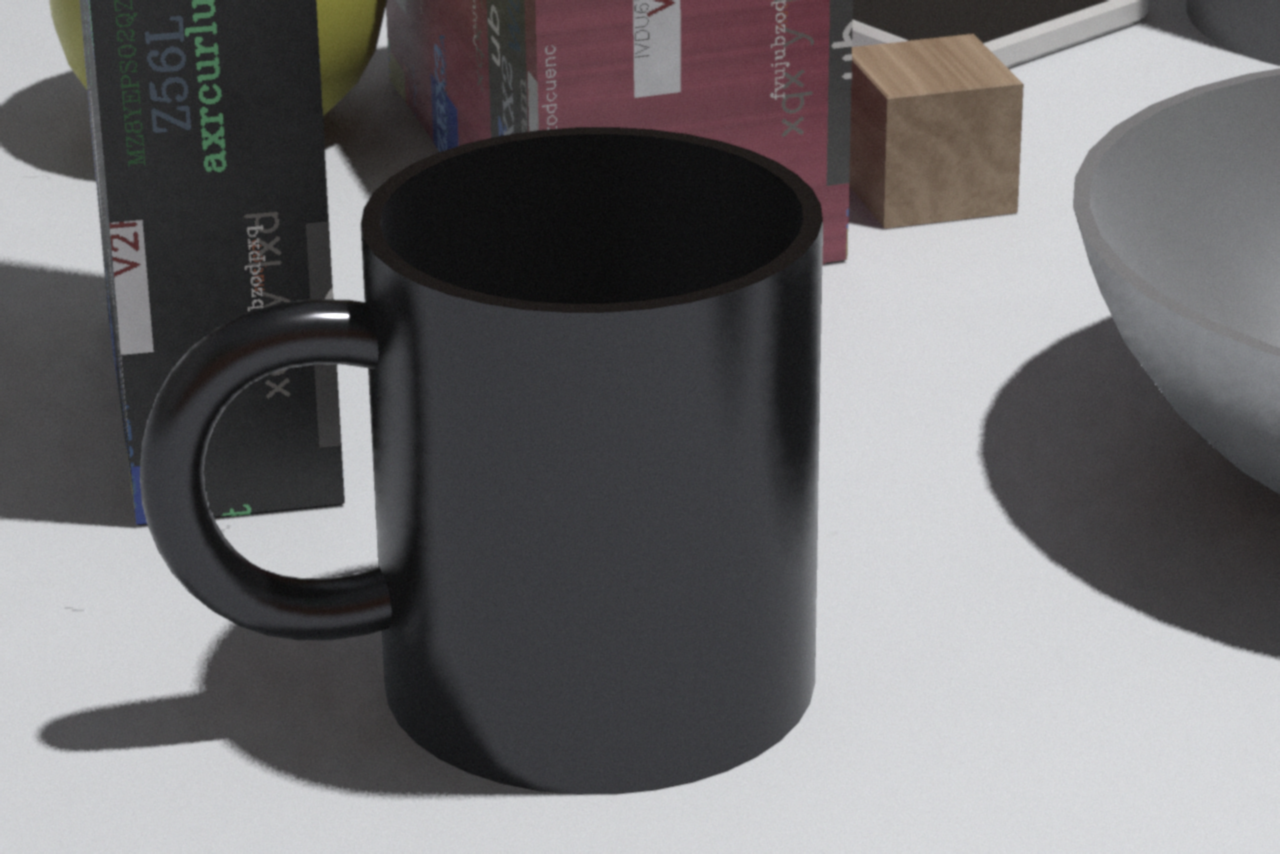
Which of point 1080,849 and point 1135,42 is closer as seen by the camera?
point 1080,849

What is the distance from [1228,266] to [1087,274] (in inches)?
2.11

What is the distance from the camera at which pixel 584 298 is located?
55.6 cm

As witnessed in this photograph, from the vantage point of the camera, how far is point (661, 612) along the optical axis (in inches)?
19.95

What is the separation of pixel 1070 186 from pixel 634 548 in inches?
10.17

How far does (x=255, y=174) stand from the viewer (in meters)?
0.571

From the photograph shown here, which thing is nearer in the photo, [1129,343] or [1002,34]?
[1129,343]

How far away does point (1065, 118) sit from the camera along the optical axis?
0.765 m

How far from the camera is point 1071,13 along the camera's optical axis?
2.633 feet

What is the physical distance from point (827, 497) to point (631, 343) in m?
0.128

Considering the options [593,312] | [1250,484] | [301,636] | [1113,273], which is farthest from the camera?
[1250,484]

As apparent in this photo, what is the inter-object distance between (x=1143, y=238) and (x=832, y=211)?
8.6 cm

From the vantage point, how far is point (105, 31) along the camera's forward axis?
21.84 inches

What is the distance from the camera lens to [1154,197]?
629 mm

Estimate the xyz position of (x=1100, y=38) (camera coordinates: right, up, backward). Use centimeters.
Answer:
(11.1, 9.4, -81.0)

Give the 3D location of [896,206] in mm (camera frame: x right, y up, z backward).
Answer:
(54, 47, -708)

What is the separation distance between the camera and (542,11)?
0.650 metres
